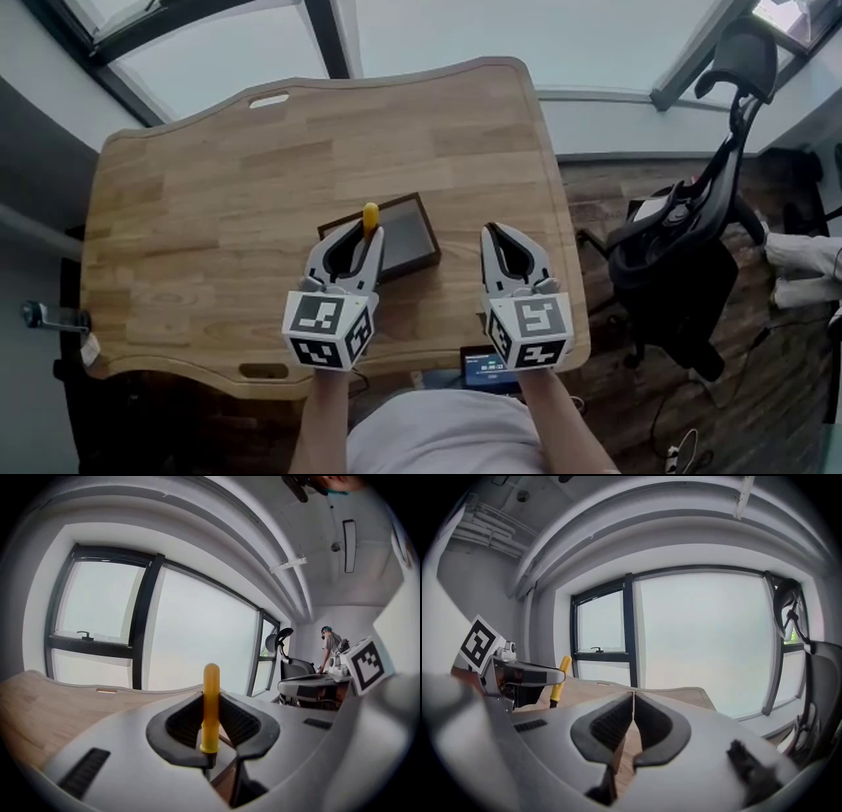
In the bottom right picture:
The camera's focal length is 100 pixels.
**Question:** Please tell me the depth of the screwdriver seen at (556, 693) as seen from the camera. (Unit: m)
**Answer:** 0.148

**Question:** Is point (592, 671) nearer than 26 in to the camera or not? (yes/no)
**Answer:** No.

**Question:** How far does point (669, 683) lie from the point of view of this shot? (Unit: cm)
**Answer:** 95.6

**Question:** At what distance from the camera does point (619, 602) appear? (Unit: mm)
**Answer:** 1099

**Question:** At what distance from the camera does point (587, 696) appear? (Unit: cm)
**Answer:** 53.0

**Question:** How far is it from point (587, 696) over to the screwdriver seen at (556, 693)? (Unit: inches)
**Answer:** 18.3

